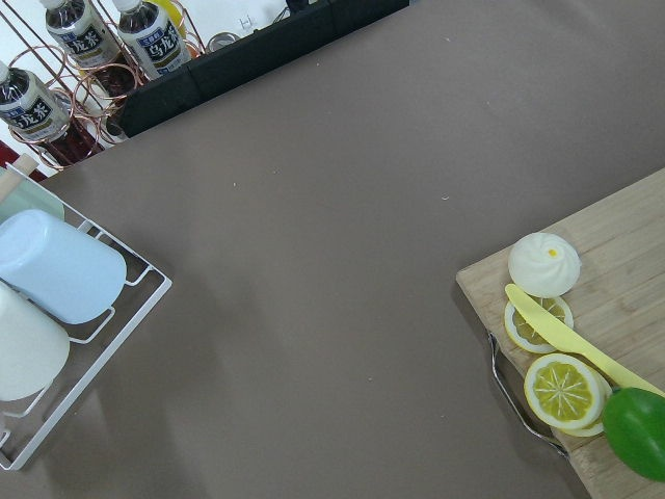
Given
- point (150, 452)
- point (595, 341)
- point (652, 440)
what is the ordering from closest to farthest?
point (652, 440) < point (595, 341) < point (150, 452)

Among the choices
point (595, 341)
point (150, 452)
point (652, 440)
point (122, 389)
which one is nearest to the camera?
point (652, 440)

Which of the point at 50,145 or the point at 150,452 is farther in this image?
the point at 50,145

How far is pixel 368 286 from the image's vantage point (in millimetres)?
474

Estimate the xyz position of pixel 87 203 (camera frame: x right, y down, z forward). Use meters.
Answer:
(-0.284, -0.057, 0.561)

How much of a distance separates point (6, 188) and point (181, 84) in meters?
0.26

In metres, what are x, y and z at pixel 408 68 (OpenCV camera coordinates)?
(0.090, -0.219, 0.575)

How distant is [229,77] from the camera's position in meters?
0.59

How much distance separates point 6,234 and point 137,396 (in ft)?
0.61

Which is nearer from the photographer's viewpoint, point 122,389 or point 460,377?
point 460,377

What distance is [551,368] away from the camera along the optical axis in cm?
38.9

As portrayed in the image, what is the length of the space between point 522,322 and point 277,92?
0.38 metres

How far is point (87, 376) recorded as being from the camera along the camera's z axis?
18.41 inches

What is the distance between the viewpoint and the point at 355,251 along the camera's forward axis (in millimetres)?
491

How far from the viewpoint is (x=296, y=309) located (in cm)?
47.4

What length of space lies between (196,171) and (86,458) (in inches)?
12.36

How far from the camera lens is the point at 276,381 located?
0.45 metres

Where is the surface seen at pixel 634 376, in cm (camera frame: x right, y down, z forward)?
(24.2, 10.0, 38.7)

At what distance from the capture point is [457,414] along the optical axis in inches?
16.35

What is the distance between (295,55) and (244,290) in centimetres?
30.9

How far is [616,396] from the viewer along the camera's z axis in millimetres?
359

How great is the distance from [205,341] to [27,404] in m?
0.18

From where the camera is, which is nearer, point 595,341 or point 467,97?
point 595,341
